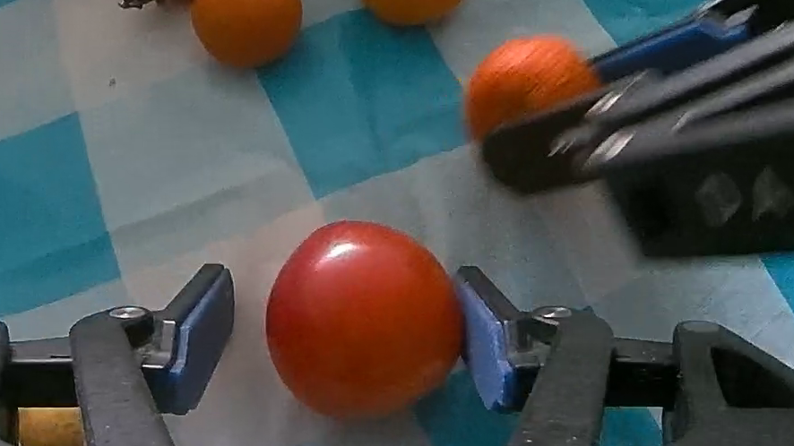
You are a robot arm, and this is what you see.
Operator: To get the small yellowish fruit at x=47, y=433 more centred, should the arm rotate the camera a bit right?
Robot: No
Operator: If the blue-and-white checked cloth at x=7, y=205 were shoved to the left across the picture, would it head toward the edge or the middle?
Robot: The edge
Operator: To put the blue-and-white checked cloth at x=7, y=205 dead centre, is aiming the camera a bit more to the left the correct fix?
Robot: Yes
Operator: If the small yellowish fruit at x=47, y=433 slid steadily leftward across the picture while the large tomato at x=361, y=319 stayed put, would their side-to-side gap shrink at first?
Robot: No
